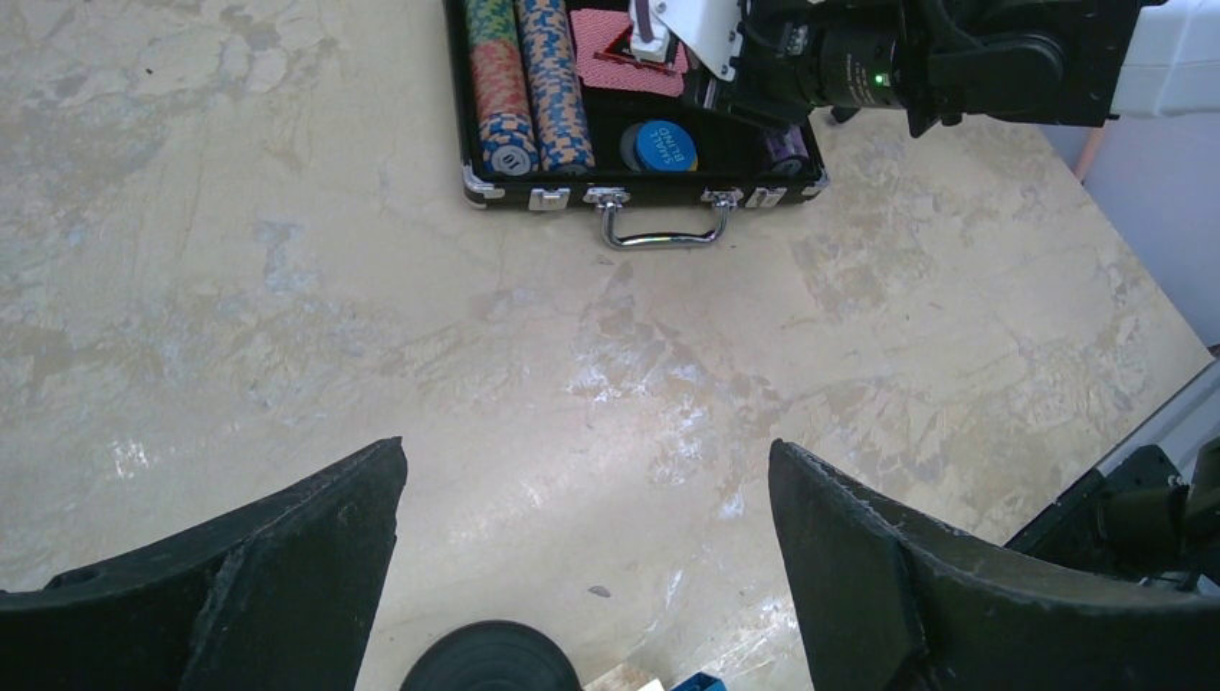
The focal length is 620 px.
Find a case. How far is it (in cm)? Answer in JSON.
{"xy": [730, 186], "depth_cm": 48.5}
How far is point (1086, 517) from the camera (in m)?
0.50
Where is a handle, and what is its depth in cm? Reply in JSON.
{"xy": [653, 241], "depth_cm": 48.3}
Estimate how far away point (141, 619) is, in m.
0.06
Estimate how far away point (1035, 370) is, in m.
0.56
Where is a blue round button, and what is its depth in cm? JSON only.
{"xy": [666, 154], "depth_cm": 49.6}
